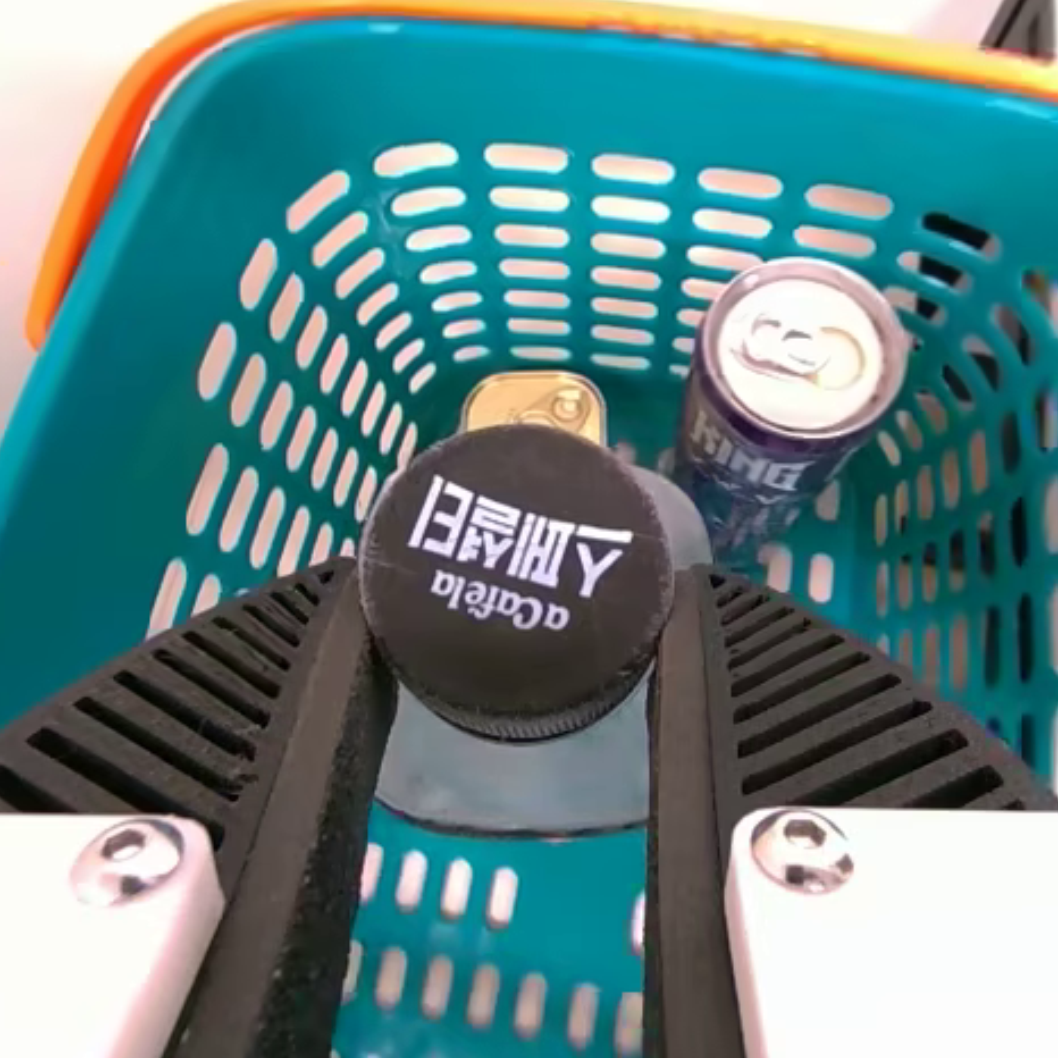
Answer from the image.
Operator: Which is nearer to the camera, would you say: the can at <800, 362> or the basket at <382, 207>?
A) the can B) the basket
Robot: A)
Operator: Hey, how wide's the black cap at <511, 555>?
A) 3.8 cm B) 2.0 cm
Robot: A)
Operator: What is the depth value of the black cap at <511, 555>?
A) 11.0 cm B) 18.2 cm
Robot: A)
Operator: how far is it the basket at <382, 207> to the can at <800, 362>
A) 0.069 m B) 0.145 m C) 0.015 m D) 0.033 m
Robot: B)
